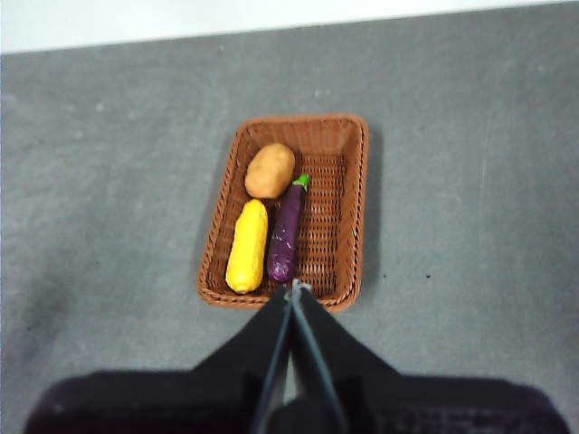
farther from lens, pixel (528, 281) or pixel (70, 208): pixel (70, 208)
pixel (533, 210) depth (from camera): 52.3 centimetres
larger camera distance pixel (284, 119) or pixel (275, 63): pixel (275, 63)
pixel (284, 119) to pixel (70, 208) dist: 36.6 centimetres
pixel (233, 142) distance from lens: 58.2 centimetres
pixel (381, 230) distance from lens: 54.3 centimetres
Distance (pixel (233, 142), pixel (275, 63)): 23.8 centimetres
